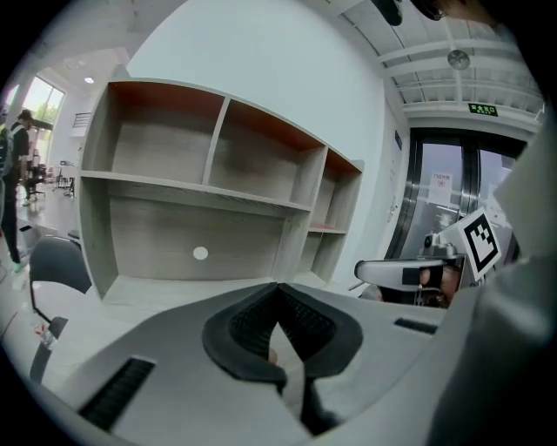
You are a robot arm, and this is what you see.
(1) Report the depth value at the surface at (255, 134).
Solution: Looks like 38.5cm.
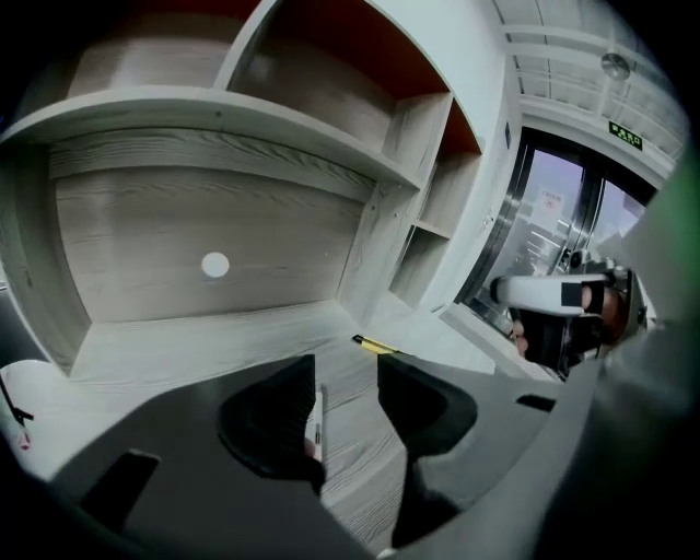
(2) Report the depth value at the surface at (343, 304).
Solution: Looks like 45.6cm.
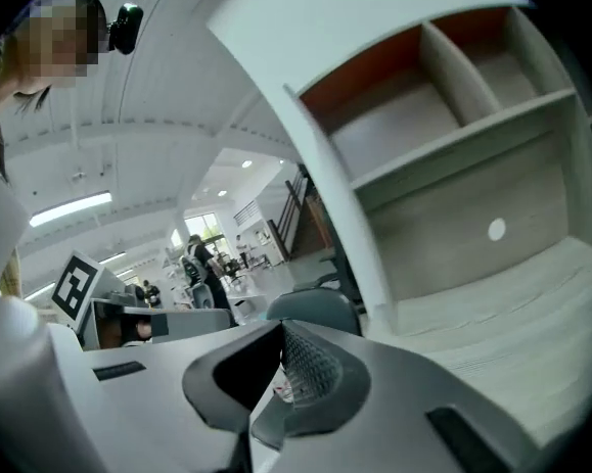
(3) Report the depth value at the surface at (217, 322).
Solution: Looks like 12.0cm.
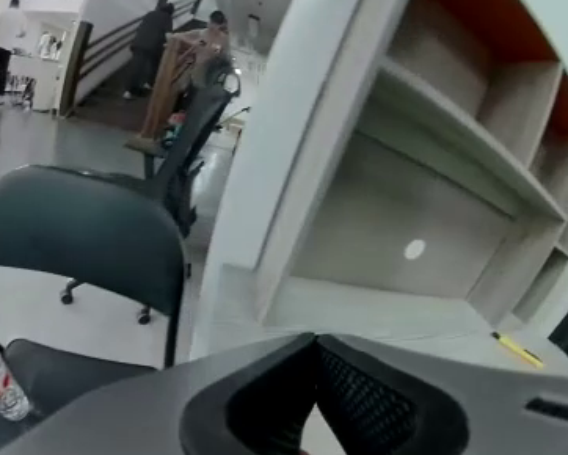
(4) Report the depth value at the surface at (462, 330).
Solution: Looks like 42.7cm.
